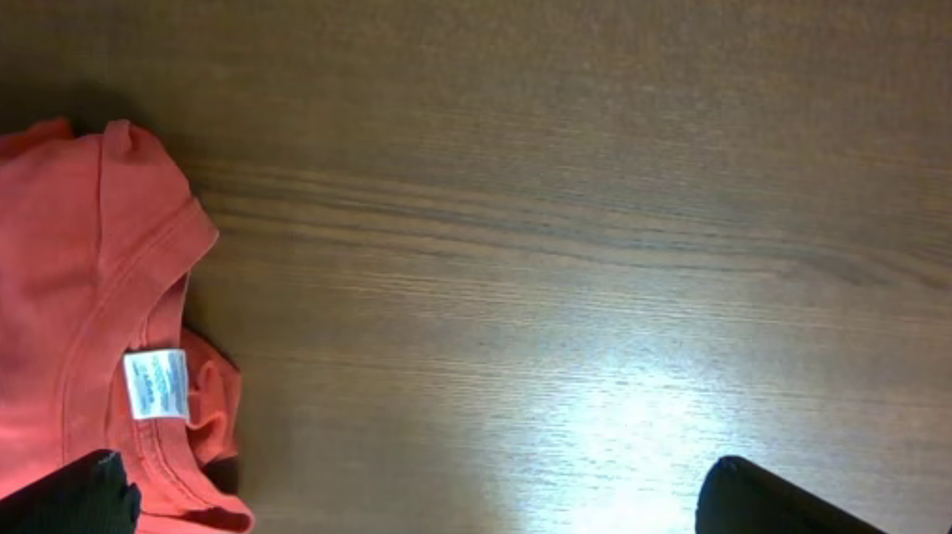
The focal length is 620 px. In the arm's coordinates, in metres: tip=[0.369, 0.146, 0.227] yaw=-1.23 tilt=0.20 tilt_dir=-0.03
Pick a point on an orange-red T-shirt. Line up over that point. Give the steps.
Orange-red T-shirt: pixel (10, 246)
Where the gripper would land: (383, 221)
Offset right in the image ≈ -0.163 m
Offset up in the image ≈ 0.001 m
Image right, in the arm's axes = (cos(yaw), sin(yaw)) = (cos(-1.23), sin(-1.23)) = (0.334, -0.942)
Image up, in the arm's axes = (-sin(yaw), cos(yaw)) = (0.942, 0.334)
Move = offset right · image right + offset up · image up = -0.163 · (0.334, -0.942) + 0.001 · (0.942, 0.334) = (-0.054, 0.154) m
New position = tip + move = (0.369, 0.146) + (-0.054, 0.154) = (0.315, 0.300) m
Distance to move = √((-0.054)² + 0.154²) = 0.163 m
Lined up already (within 0.02 m)? 0.163 ≥ 0.02, so no
